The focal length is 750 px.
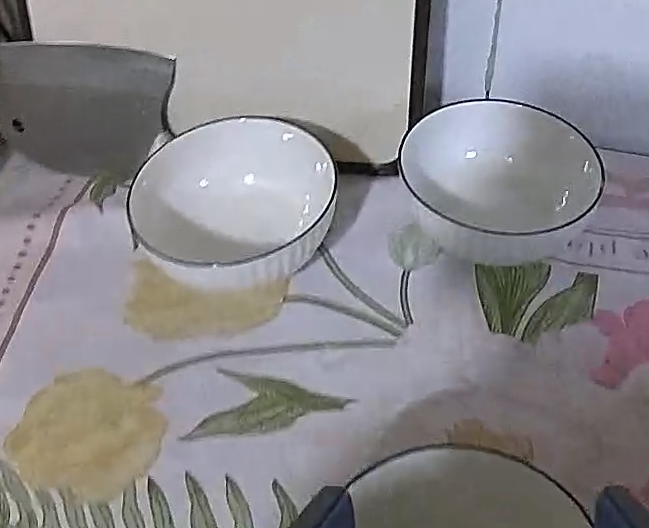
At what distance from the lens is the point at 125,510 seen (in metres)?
0.351

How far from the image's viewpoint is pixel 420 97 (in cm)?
46.0

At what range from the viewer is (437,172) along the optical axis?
44.7cm

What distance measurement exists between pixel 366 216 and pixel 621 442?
0.211 m

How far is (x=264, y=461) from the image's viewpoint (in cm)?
36.5

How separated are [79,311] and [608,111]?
379 millimetres

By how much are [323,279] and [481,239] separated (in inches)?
4.00

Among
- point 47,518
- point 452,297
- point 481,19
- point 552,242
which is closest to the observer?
point 47,518

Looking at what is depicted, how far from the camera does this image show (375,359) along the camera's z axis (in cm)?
40.3

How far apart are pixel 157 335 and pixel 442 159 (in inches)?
7.80

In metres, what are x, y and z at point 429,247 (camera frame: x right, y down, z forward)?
(0.064, -0.010, 0.454)

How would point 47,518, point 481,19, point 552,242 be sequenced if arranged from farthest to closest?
1. point 481,19
2. point 552,242
3. point 47,518

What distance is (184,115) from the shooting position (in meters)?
0.498

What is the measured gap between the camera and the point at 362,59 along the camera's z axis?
44.9cm

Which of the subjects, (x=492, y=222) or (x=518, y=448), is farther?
(x=492, y=222)

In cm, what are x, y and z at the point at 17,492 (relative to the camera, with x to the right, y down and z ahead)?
(-16.7, 11.5, 36.1)

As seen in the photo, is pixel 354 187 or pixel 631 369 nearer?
pixel 631 369

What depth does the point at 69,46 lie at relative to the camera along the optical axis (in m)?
0.476

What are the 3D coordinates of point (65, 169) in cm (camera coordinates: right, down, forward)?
(-18.9, -7.0, 51.8)

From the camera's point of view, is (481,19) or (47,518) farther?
(481,19)

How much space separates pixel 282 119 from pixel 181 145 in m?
0.077

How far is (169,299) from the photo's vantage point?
439 mm

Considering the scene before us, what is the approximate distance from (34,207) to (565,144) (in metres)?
0.355
